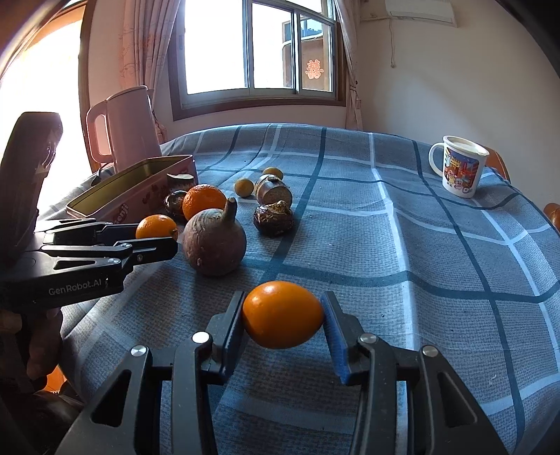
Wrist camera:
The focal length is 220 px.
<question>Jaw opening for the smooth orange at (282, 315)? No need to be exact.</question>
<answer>4 centimeters or so.</answer>
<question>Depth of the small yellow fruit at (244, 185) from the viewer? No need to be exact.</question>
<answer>Its depth is about 26 centimeters.</answer>
